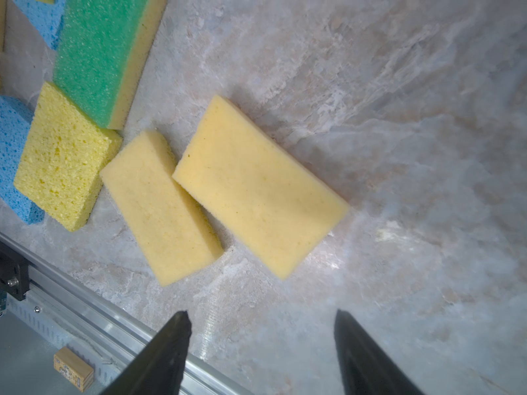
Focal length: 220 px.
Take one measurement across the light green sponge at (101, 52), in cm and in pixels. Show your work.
Real span ~ 7.4 cm
Opposite edges: (61, 38), (143, 67)
Span in pixels = sqrt((143 - 61)**2 + (67 - 38)**2) = 87 px
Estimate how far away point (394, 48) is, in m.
0.13
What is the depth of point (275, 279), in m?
0.19
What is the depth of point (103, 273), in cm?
26.6
